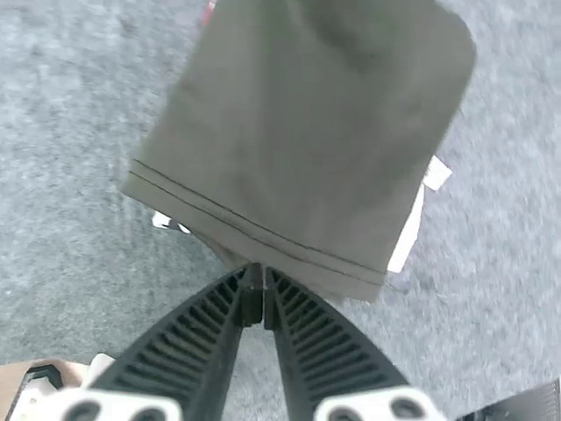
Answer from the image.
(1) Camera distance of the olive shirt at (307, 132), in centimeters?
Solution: The depth is 21 centimeters.
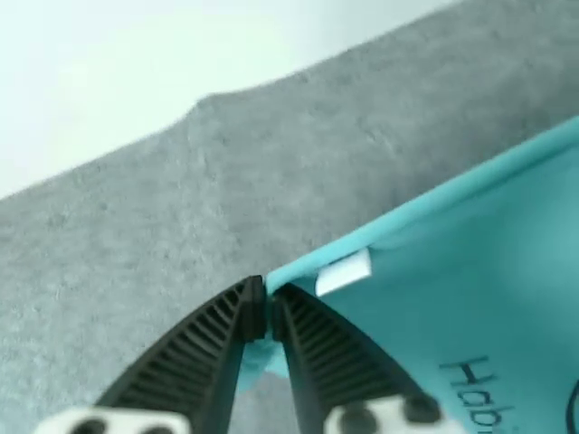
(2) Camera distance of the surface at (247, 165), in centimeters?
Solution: The depth is 30 centimeters.
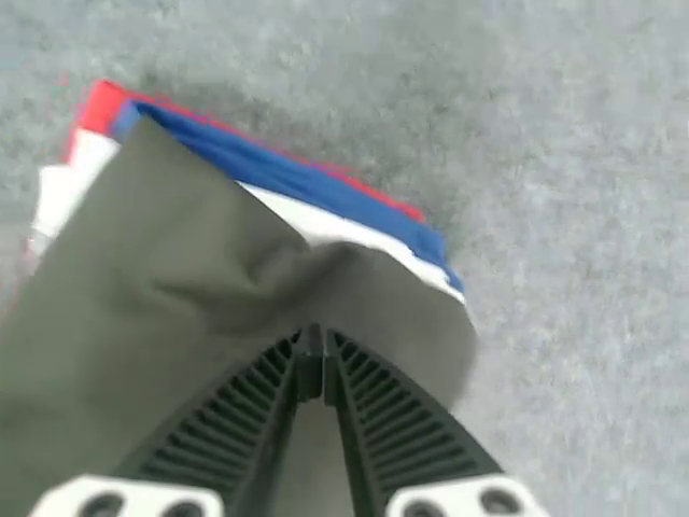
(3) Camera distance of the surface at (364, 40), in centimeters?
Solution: The depth is 23 centimeters.
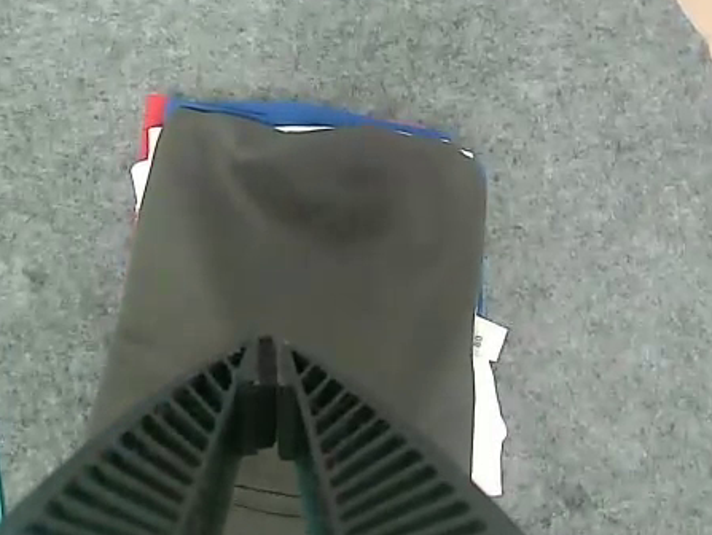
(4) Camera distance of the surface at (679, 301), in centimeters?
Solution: The depth is 40 centimeters.
